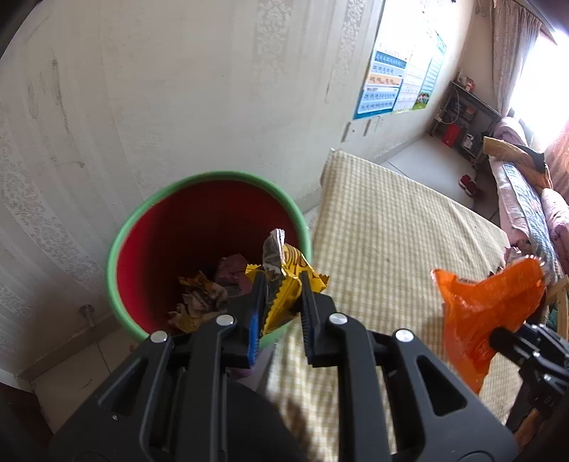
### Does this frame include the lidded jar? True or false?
False.

